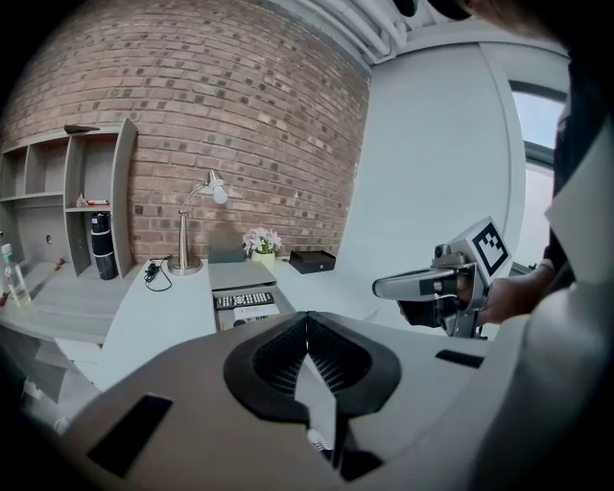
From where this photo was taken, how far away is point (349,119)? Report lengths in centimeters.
89.3 cm

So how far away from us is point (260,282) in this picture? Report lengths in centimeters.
50.8 cm

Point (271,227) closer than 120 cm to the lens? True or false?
True

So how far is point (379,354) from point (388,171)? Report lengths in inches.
46.9 in

